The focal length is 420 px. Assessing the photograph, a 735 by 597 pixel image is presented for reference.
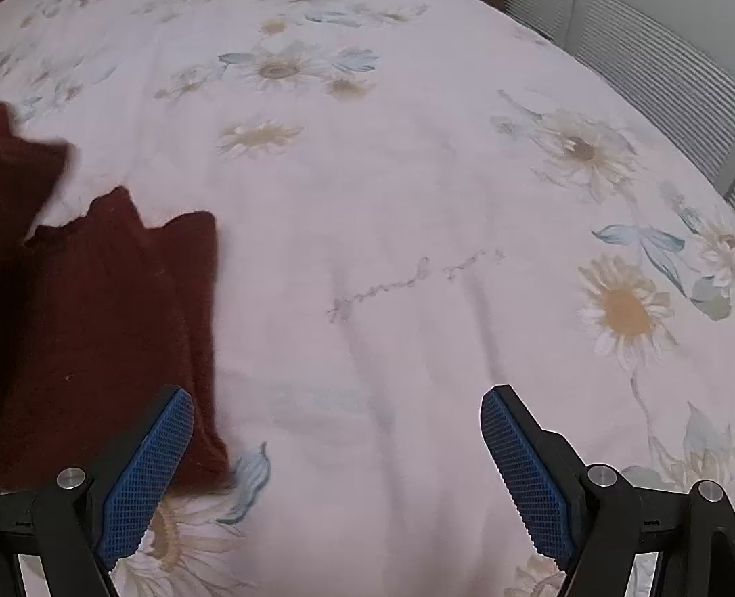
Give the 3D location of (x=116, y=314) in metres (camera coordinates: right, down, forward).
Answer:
(-0.165, 0.012, 0.242)

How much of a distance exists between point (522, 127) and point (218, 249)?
325 millimetres

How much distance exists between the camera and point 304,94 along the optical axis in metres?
0.425

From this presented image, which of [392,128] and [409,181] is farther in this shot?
[392,128]

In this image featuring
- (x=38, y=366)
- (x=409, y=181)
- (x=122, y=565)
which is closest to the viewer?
(x=122, y=565)

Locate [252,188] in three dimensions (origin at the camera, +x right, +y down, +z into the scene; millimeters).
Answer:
(-96, -92, 334)

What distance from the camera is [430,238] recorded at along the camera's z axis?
0.305 meters

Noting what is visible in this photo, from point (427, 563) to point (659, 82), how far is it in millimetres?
1315

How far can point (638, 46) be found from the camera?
891mm

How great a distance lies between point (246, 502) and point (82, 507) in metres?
0.160

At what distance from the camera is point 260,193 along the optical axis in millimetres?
330

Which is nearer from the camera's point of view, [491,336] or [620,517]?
[620,517]

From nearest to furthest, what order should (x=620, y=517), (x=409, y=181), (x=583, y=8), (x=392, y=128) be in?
1. (x=620, y=517)
2. (x=409, y=181)
3. (x=392, y=128)
4. (x=583, y=8)

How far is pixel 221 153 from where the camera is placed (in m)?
0.362

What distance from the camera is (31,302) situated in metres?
0.249

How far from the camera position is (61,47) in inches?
25.29

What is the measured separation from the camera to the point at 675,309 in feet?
0.894

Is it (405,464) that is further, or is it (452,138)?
(452,138)

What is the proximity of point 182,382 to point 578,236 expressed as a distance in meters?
0.309

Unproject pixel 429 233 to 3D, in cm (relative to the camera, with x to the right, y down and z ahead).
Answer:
(4.6, -4.8, 30.7)

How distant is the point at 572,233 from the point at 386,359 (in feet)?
0.623

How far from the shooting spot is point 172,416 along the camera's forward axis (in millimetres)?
95

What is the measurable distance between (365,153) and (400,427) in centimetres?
24.1
